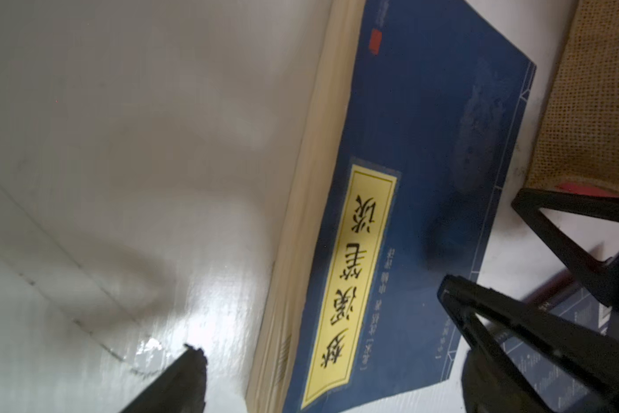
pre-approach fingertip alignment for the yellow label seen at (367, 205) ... Right: 1 in / up: 1 in
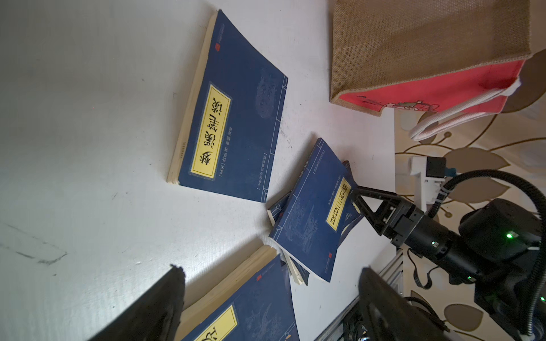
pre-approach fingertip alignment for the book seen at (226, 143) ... Left: 2 in / up: 0 in
